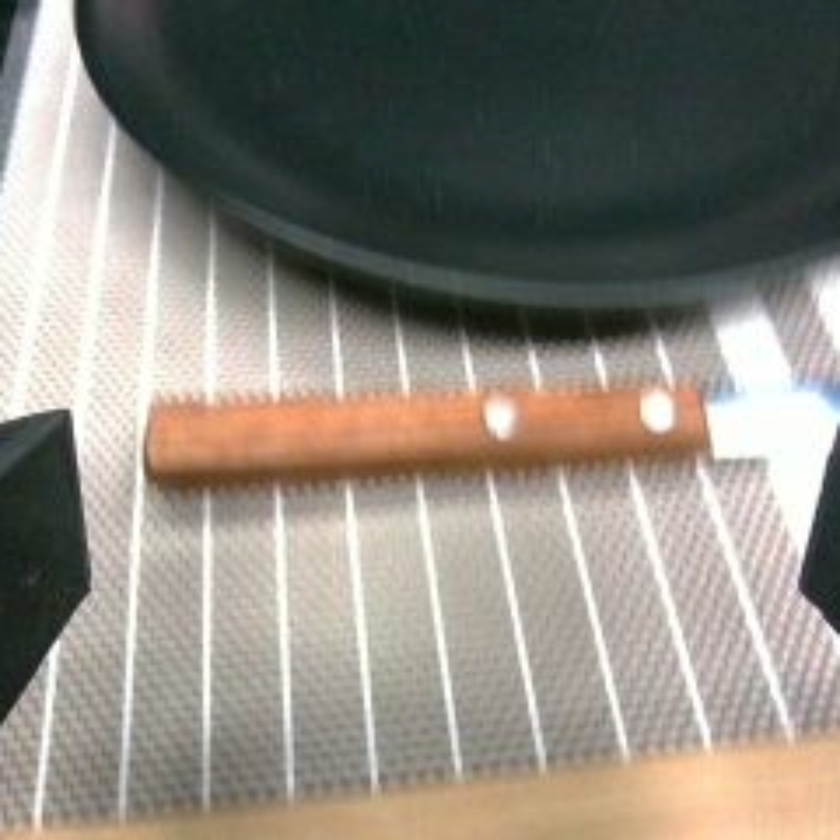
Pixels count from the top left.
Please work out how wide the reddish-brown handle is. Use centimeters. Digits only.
1.3
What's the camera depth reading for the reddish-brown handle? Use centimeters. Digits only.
13.0
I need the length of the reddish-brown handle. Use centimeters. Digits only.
9.6
